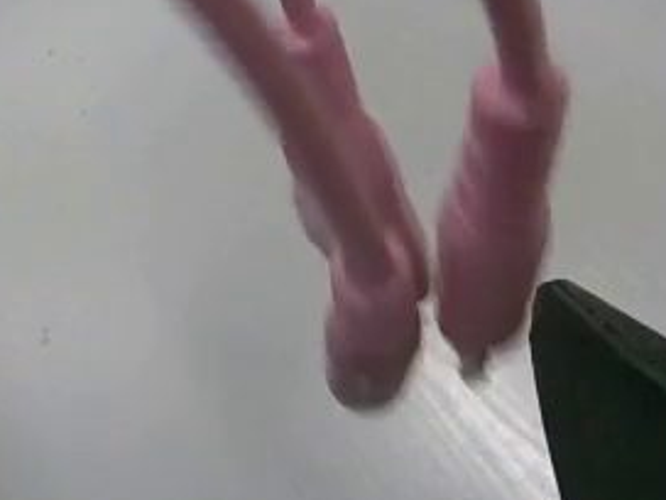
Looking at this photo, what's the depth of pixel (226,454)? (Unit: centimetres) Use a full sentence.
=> As far as I can tell, pixel (226,454) is 37.7 centimeters from the camera.
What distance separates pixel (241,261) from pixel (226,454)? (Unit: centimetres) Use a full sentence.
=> Pixel (241,261) and pixel (226,454) are 8.6 centimeters apart.
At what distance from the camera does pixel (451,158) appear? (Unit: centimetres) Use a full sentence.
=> Pixel (451,158) is at a depth of 40.4 centimeters.
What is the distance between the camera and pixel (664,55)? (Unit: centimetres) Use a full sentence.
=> As far as I can tell, pixel (664,55) is 38.9 centimeters from the camera.
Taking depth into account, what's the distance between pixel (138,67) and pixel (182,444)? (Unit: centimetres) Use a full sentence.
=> A straight line from pixel (138,67) to pixel (182,444) would be 22.1 centimeters long.
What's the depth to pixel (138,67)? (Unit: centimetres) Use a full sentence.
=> As far as I can tell, pixel (138,67) is 51.2 centimeters from the camera.
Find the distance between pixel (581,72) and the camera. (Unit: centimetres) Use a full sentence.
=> The camera sees pixel (581,72) at a depth of 40.0 centimeters.
